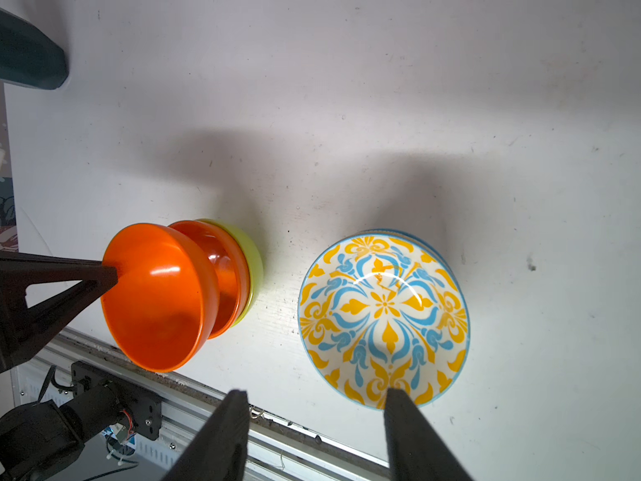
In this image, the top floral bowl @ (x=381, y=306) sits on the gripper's right.
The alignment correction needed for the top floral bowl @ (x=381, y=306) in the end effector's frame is 57 mm to the right and 63 mm down.
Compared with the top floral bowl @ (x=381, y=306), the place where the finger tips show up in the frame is lower.
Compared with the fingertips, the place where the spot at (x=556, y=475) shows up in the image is lower.
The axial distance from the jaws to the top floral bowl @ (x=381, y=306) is 132 mm.
